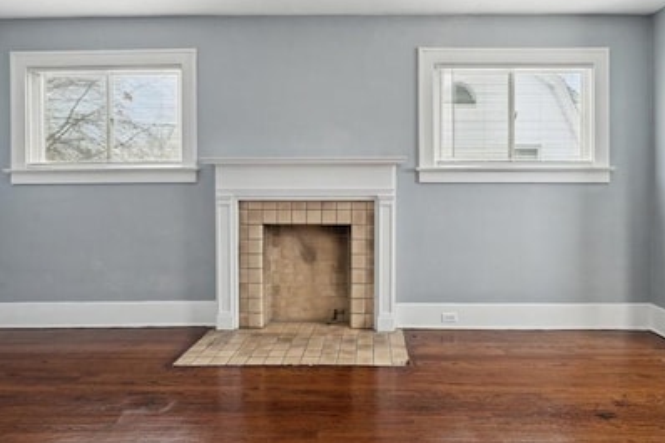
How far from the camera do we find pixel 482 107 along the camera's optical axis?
431 centimetres

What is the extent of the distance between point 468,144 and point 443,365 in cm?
185

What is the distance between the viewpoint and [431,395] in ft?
9.68

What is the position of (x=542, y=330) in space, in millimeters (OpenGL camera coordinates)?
(1703, -876, -4227)

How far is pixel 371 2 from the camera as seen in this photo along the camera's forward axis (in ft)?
12.9

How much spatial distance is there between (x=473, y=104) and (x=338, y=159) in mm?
1245

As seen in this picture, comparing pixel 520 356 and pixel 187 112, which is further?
pixel 187 112

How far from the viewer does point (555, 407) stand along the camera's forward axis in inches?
109

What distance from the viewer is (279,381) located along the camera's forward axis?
3197 millimetres

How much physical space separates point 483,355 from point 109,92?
3668mm

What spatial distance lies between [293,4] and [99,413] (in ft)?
10.00

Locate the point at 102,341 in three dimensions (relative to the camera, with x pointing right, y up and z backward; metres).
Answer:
(-1.73, -0.90, -4.14)

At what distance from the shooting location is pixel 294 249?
454 cm

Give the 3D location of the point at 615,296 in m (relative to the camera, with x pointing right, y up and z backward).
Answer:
(2.32, -0.61, -4.22)

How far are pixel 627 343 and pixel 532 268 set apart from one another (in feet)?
2.85

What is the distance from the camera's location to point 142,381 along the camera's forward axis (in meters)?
3.27

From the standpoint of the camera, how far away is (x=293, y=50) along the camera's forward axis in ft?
14.2

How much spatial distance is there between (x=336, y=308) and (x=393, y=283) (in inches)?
22.9

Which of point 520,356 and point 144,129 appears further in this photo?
point 144,129

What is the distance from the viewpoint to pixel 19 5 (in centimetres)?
412

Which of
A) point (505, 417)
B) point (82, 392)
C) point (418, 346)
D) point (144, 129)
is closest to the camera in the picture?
point (505, 417)

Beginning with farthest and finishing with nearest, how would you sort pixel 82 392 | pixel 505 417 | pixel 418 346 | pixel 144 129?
pixel 144 129 → pixel 418 346 → pixel 82 392 → pixel 505 417
